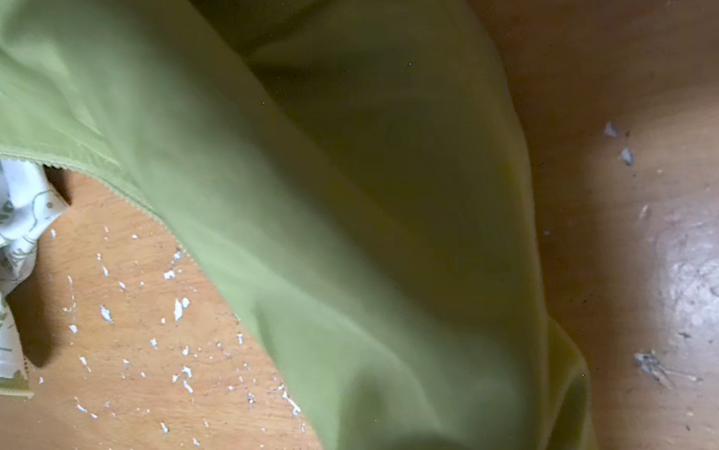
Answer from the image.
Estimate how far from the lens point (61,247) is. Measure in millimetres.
318 millimetres
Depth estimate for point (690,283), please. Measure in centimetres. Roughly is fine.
13 centimetres
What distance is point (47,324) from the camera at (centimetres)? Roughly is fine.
37 centimetres
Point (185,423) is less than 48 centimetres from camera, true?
yes
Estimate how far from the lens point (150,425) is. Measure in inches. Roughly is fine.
14 inches
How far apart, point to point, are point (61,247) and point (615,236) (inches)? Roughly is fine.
12 inches
